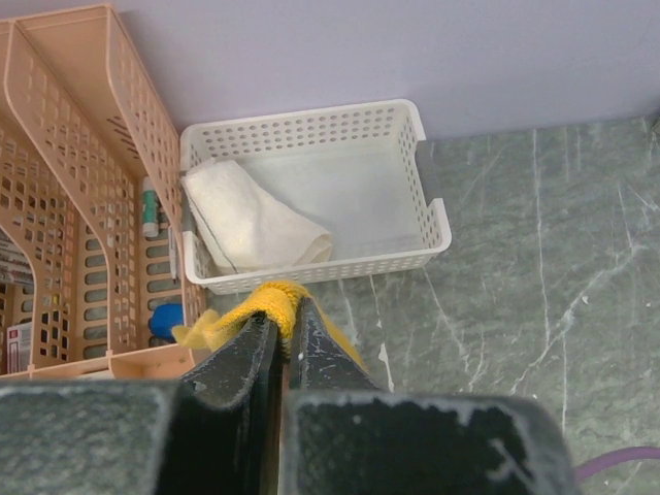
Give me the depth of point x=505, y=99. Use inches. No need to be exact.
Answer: approx. 24 in
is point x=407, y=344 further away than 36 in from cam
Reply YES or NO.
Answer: NO
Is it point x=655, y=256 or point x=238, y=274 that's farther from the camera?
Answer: point x=655, y=256
